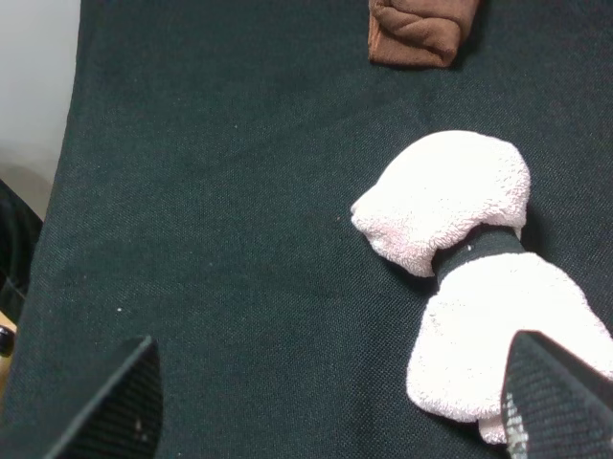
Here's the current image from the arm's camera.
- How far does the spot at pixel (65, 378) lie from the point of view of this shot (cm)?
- Roughly 38.1 cm.
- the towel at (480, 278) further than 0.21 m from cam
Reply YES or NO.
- YES.
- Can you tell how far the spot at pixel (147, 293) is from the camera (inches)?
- The spot at pixel (147, 293) sits about 16.0 in away.
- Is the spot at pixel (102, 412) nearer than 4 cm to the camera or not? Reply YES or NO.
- NO.
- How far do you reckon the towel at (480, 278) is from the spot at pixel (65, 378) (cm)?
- roughly 26.9 cm
